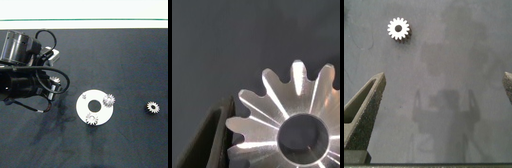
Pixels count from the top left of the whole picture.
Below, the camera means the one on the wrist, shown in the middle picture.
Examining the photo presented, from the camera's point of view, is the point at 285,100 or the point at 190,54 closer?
the point at 285,100

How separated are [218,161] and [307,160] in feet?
0.101

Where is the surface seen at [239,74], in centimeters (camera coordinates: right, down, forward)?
(-1.0, -0.6, 20.0)

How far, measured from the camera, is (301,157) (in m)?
0.100

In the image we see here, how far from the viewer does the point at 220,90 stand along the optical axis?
202 mm

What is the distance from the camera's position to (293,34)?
0.196m

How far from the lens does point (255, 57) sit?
0.198 m

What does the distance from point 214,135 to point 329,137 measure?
37mm

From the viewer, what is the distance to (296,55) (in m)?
0.196

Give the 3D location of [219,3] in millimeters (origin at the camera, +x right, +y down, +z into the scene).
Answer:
(-22, -50, 201)

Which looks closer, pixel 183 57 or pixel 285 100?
pixel 285 100

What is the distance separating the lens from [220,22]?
0.658 feet

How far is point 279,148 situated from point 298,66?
0.027 metres

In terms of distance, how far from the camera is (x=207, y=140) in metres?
0.096

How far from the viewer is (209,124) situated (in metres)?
0.101
